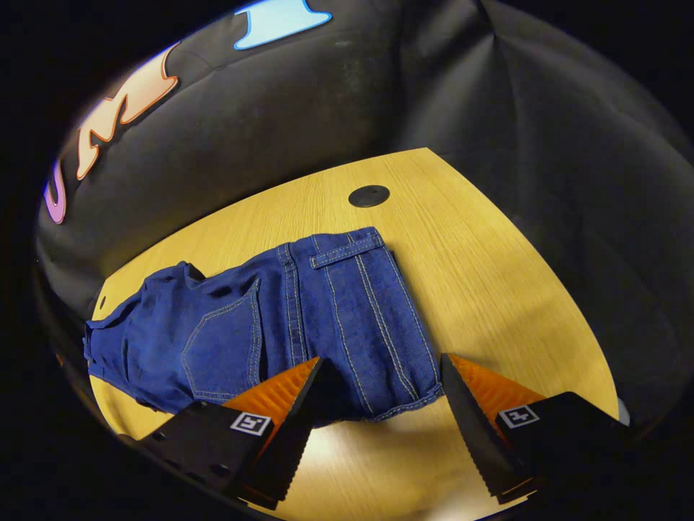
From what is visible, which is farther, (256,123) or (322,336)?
(256,123)

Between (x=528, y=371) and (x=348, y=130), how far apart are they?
44.6 centimetres

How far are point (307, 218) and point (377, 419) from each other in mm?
264

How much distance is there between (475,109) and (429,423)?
20.64 inches

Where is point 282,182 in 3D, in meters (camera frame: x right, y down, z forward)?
(-0.128, -0.167, 0.411)

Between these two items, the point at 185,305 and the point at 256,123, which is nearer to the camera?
the point at 185,305

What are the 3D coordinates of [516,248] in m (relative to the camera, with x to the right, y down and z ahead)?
(0.157, -0.014, 0.175)

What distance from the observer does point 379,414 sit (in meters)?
0.111

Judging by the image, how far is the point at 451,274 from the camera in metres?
0.178

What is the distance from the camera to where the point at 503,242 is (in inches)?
7.22

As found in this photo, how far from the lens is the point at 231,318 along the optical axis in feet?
0.593

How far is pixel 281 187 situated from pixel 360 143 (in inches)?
6.66

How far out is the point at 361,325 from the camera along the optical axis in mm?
148

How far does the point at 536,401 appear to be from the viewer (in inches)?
2.11

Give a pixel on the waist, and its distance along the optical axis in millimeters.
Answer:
(366, 319), 151 millimeters

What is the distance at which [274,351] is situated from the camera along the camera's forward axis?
0.151 m

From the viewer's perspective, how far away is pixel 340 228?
264 mm

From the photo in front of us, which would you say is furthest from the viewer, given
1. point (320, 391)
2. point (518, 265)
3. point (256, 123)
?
point (256, 123)
